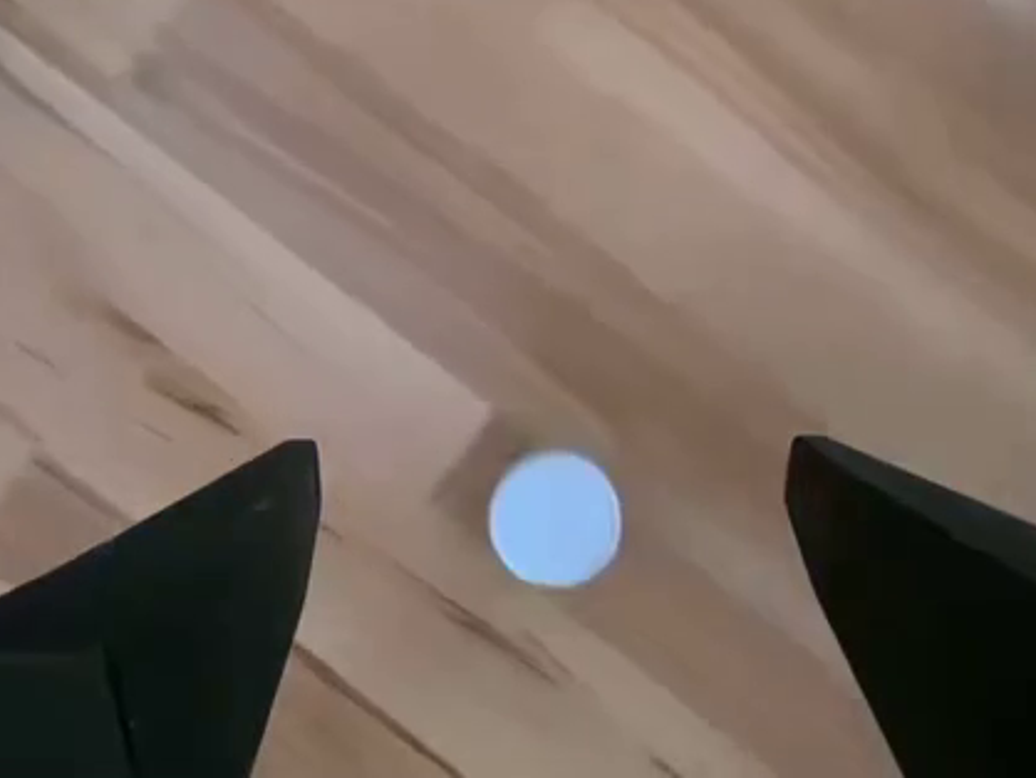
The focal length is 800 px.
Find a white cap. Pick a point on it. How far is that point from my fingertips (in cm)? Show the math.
Where the fingertips would meet: pixel (566, 467), depth ≈ 10.9 cm
White cap: pixel (551, 516), depth ≈ 15.7 cm
Forward = object depth − fingertip depth = 15.7 − 10.9 = 4.8 cm
Right of the fingertips ≈ 0.2 cm
Down from the fingertips ≈ 1.8 cm
Straight-line distance = √(forward² + right² + down²) = √(4.8² + 0.2² + 1.8²) = 5.1 cm
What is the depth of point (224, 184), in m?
0.228
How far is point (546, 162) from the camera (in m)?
0.217
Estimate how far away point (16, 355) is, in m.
0.235
